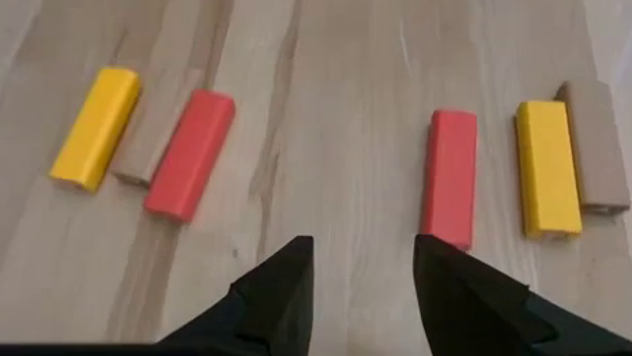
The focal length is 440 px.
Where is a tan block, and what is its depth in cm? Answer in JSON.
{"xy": [604, 193], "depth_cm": 22.1}
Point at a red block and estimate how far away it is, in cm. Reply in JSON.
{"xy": [183, 172], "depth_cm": 23.6}
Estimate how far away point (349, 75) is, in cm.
27.3
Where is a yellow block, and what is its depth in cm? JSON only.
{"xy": [93, 139], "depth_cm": 24.7}
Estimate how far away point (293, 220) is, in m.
0.237
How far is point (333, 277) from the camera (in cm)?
22.4
